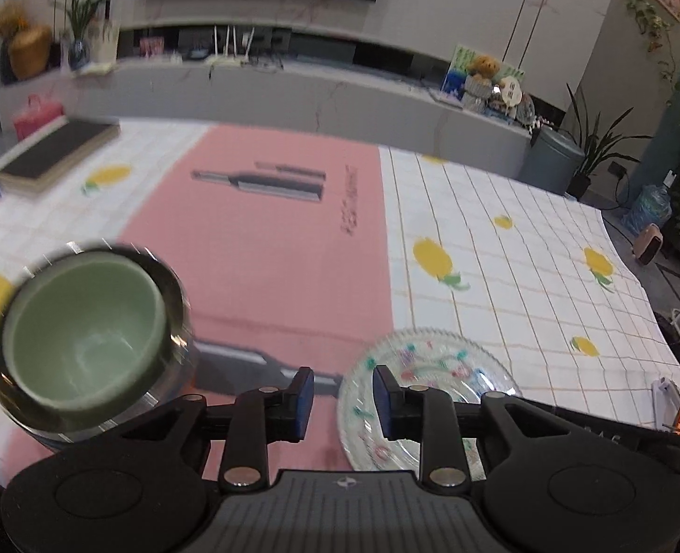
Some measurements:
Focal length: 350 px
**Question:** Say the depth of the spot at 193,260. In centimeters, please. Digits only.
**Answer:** 32.0

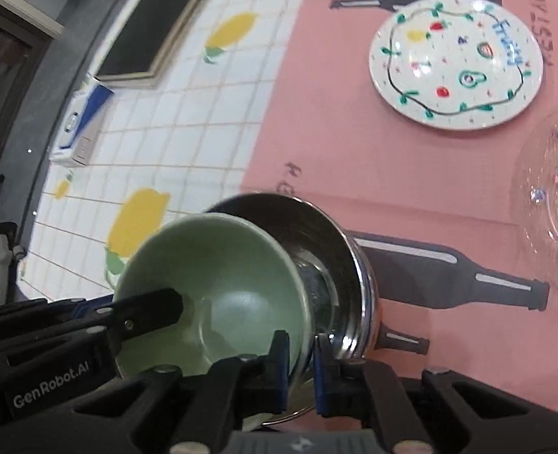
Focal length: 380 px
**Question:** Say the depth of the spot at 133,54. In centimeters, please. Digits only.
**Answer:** 46.4

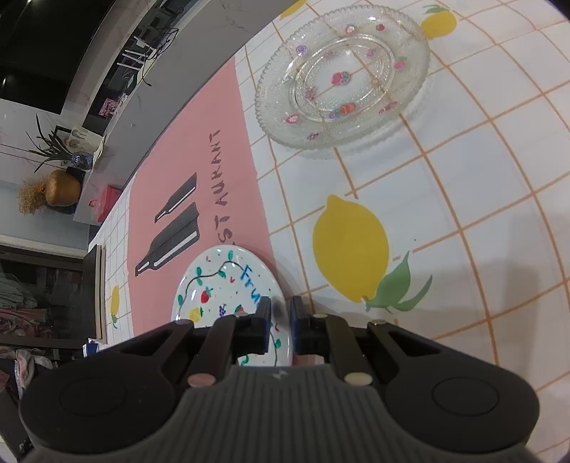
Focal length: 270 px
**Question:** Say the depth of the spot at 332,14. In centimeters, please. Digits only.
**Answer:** 17.8

